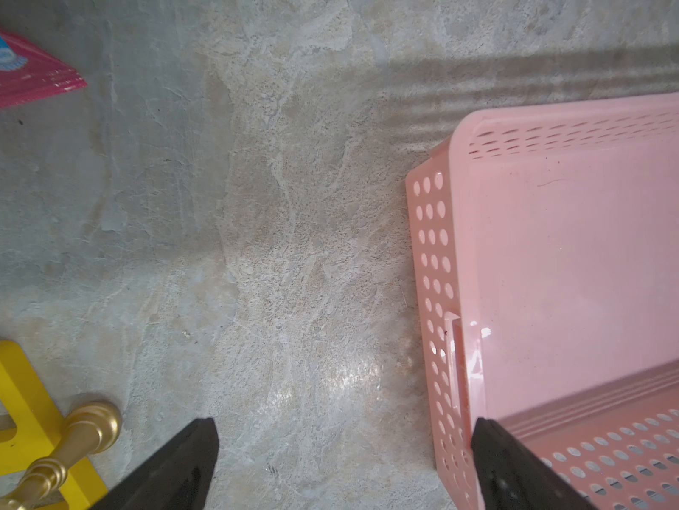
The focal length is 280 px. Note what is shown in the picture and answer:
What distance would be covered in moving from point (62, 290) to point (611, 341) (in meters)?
0.43

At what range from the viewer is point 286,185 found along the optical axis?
19.7cm

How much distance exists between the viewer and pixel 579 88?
232 mm

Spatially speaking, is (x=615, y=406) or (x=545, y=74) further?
(x=615, y=406)

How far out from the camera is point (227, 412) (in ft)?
0.65

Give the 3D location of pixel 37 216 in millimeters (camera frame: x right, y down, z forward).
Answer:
(-176, -21, 172)

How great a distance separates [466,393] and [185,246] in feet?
0.61

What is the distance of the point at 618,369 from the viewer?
0.26 meters

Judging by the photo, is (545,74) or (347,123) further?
(545,74)

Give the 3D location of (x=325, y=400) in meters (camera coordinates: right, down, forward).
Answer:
(-0.011, 0.103, 0.211)

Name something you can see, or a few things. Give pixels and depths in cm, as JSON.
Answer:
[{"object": "pink basket", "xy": [432, 264], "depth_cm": 18.0}]

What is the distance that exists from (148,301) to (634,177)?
397 mm

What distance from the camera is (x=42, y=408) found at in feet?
0.56

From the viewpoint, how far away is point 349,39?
19.8 centimetres

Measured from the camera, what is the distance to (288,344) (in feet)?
0.67

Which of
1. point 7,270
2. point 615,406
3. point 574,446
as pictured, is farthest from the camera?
point 615,406

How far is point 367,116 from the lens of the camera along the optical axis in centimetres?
20.4

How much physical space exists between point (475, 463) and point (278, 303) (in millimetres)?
146
